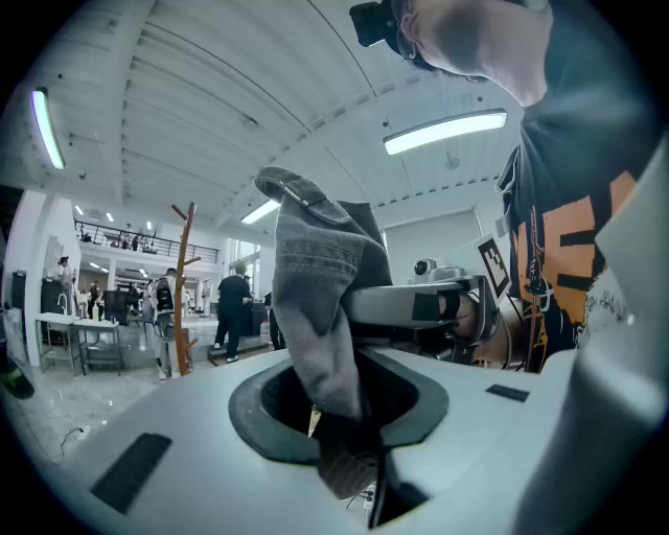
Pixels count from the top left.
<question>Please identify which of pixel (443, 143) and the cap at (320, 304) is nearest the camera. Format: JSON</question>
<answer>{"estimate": "cap at (320, 304)"}</answer>
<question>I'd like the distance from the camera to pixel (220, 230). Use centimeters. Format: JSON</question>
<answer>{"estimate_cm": 302.3}</answer>
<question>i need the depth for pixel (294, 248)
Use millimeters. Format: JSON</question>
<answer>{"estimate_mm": 92}</answer>
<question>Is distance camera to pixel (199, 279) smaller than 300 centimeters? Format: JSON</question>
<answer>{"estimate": false}</answer>
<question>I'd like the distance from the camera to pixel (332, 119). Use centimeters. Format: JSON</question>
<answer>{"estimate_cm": 123.0}</answer>
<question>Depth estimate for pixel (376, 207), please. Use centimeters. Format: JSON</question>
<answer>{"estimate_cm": 301.6}</answer>
